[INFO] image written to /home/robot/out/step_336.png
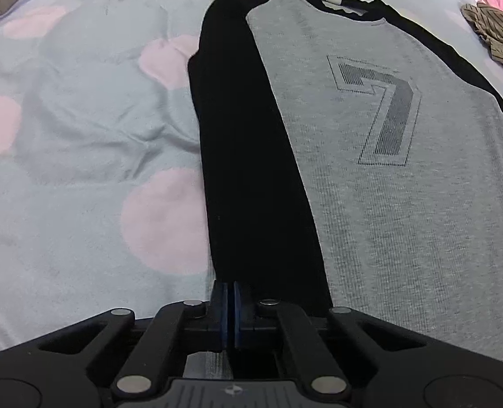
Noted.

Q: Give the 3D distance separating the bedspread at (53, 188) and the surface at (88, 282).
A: approx. 7.1 centimetres
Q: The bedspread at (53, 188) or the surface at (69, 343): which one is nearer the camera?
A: the surface at (69, 343)
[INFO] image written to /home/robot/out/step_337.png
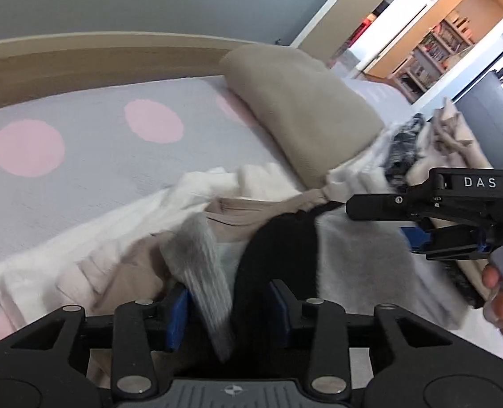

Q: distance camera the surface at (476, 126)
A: approx. 195.2 centimetres
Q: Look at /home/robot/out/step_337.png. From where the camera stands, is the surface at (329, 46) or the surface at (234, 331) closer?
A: the surface at (234, 331)
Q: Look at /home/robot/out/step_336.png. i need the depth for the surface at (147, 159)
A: approx. 22.3 centimetres
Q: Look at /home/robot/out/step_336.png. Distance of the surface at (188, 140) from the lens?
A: approx. 23.4 centimetres
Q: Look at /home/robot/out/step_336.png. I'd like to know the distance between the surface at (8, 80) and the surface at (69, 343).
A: approx. 27.0 centimetres
